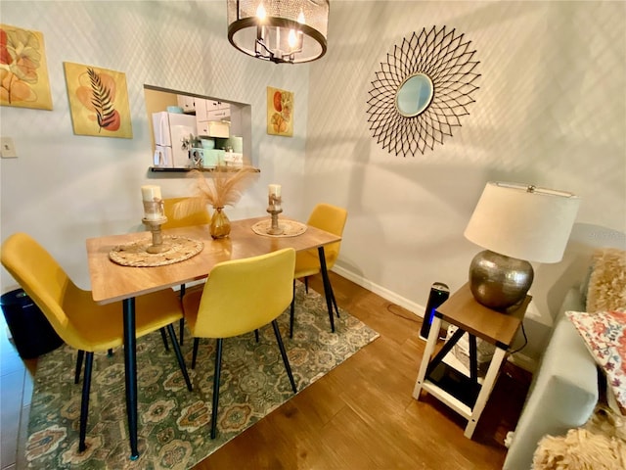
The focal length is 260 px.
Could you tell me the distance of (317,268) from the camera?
1.85 metres

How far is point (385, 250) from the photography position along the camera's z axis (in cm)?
234

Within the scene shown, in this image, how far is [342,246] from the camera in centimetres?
276

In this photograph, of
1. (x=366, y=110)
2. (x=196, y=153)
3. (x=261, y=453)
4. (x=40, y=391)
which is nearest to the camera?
(x=261, y=453)

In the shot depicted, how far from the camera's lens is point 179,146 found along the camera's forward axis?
10.6 feet

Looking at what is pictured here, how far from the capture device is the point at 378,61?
2.09 meters

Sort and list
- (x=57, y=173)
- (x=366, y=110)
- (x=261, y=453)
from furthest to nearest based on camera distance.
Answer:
(x=366, y=110)
(x=57, y=173)
(x=261, y=453)

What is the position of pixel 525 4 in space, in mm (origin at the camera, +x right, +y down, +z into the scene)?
(1166, -1262, 1414)

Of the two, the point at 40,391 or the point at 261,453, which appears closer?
the point at 261,453

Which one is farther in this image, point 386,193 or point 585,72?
point 386,193

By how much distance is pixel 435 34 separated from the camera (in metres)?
1.74

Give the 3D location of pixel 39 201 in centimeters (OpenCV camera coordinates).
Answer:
(-176, -22, 166)

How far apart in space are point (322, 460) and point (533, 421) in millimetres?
835

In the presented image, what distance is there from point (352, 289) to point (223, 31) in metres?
2.50

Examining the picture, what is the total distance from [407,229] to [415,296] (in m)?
0.57

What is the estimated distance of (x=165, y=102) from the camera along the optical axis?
404cm

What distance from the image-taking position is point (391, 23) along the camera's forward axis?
196 cm

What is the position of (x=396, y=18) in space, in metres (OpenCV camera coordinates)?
(0.62, -1.61, 1.92)

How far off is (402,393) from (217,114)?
11.1ft

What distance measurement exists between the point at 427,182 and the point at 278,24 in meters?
1.44

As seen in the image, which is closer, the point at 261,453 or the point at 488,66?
the point at 261,453

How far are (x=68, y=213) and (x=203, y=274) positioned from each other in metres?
1.41

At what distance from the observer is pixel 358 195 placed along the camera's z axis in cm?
248
